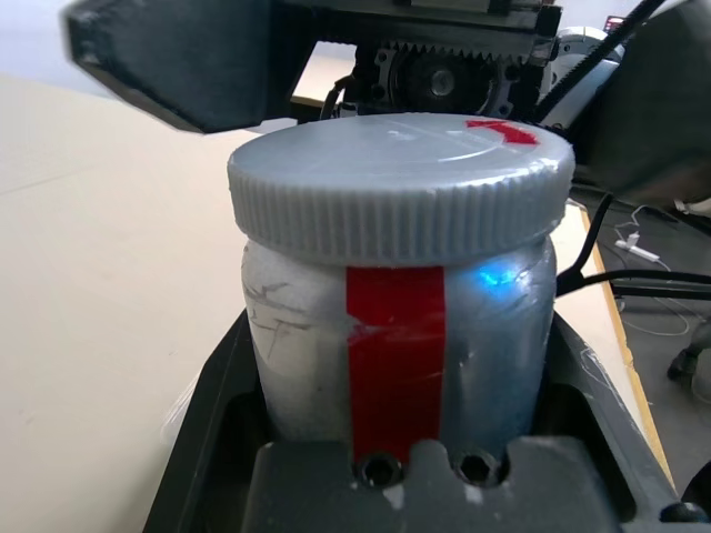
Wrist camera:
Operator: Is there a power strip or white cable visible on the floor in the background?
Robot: Yes, something white with cables is on the floor at the right.
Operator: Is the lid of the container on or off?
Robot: The lid is on
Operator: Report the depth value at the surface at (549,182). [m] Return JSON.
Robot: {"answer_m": 0.063}
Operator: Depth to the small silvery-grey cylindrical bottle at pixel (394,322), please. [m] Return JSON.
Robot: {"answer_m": 0.063}
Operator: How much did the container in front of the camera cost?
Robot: The photo doesn't show what the container cost, so I can't tell.
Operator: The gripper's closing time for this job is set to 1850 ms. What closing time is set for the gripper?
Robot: 1850 ms
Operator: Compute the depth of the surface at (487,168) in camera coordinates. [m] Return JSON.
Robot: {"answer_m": 0.061}
